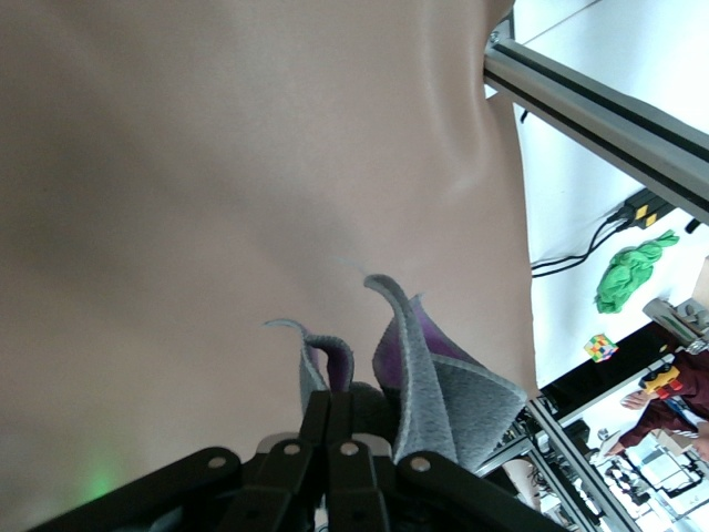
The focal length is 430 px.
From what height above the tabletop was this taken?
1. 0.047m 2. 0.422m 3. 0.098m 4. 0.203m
2
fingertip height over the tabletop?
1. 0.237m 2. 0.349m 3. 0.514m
2
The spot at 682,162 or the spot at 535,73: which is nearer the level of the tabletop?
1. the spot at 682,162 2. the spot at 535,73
2
